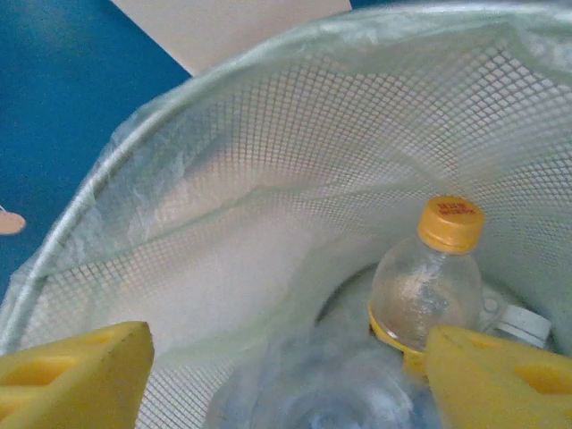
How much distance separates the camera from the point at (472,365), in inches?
2.9 in.
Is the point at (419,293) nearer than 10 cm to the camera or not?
Nope.
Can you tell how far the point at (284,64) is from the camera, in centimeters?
12.5 cm.
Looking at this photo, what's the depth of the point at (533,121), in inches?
4.1 in.
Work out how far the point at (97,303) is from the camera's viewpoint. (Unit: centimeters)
16.2 cm.
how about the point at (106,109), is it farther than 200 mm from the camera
Yep.
